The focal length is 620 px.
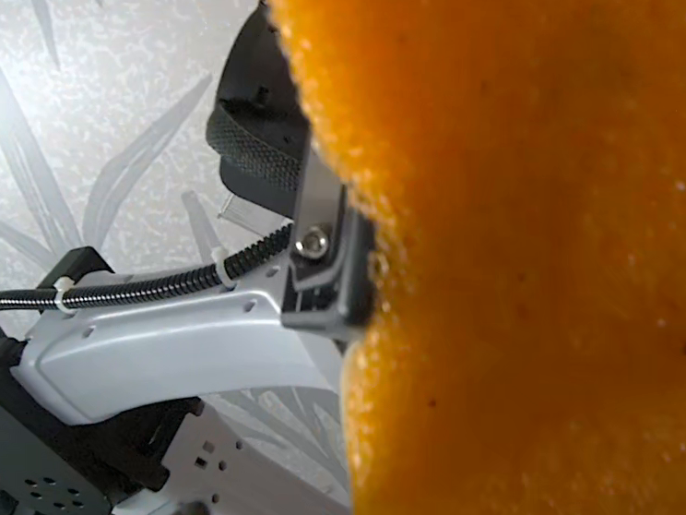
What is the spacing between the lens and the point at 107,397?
0.37 m

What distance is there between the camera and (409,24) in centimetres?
6.6

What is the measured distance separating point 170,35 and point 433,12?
0.71 metres

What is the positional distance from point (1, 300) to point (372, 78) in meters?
0.39

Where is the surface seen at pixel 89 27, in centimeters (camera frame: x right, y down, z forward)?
(-25.0, -22.8, 72.4)

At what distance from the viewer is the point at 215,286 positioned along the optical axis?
33.8 centimetres

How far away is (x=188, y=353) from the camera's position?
1.091ft

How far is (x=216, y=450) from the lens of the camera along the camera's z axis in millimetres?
456

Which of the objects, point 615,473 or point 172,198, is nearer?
point 615,473

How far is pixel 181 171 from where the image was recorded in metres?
0.78

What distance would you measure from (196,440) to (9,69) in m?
0.49

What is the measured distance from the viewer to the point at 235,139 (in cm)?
22.9

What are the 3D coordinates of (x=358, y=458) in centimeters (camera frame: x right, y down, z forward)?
(0.3, 2.5, 9.0)

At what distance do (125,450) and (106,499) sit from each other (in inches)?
0.99

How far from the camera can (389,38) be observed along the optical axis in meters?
0.07

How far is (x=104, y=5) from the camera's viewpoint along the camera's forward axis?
2.337 ft

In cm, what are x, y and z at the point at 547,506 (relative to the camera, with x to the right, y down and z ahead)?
(2.9, 3.3, 8.8)

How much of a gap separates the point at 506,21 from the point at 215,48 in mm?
694

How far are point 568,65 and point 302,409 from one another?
851mm
